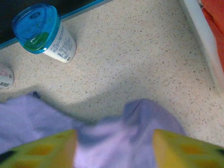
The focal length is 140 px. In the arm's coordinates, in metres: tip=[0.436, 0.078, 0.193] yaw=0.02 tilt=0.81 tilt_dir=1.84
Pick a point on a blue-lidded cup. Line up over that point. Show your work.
Blue-lidded cup: pixel (43, 33)
Spot straight below the gripper: (137, 132)
Error right in the image: about -0.146 m
Error up in the image: about 0.169 m
Image right, in the arm's axes = (cos(yaw), sin(yaw)) = (cos(0.02), sin(0.02)) = (1.000, 0.020)
Image up, in the arm's axes = (-sin(yaw), cos(yaw)) = (-0.020, 1.000)
Move = error right * image right + error up * image up = -0.146 * (1.000, 0.020) + 0.169 * (-0.020, 1.000) = (-0.149, 0.166) m
Goal = tip + move = (0.436, 0.078) + (-0.149, 0.166) = (0.287, 0.244) m
Length of the move = sqrt((-0.149)^2 + 0.166^2) = 0.223 m
Lined up already (within 0.02 m)? 0.223 >= 0.02, so no
